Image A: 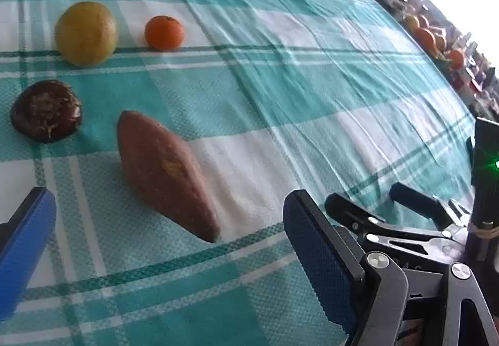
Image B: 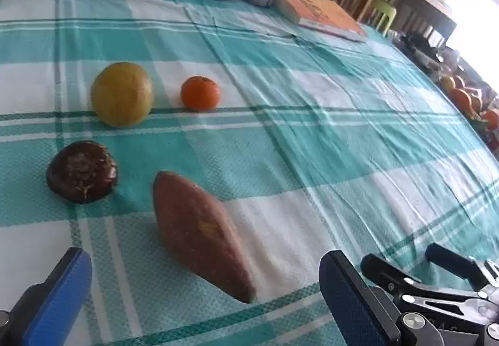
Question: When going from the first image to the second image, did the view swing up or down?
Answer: up

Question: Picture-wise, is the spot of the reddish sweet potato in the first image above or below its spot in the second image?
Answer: above

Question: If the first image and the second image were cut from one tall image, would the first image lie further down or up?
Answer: down

